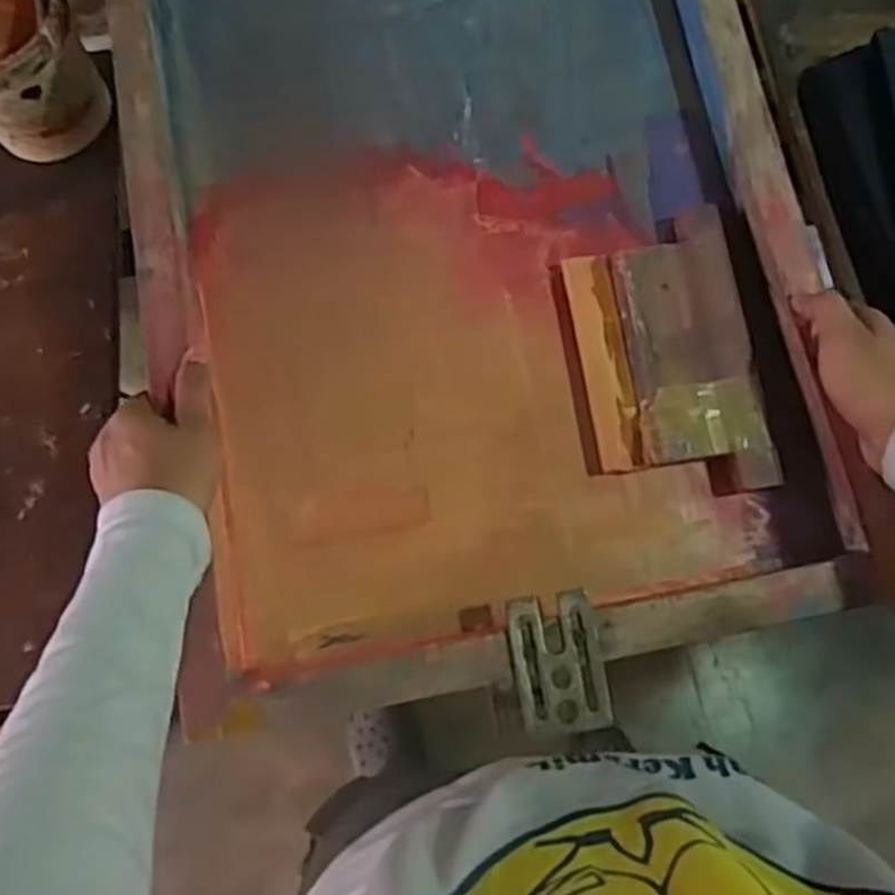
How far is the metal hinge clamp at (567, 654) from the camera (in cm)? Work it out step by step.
Opposite edges: (535, 597), (561, 735)
Physical span ≈ 8.3 cm
Apparent span = √((561 - 535)² + (735 - 597)²) = 140 px
Focal length ≈ 830 px
Distance = focal length × physical span / apparent span = 830 × 8.3 / 140 = 49.2 cm
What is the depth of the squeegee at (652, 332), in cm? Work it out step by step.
Opposite edges: (679, 216), (745, 493)
Physical span ≈ 19.3 cm
Apparent span = √((745 - 679)² + (493 - 216)²) = 285 px
Distance = focal length × physical span / apparent span = 830 × 19.3 / 285 = 56.2 cm
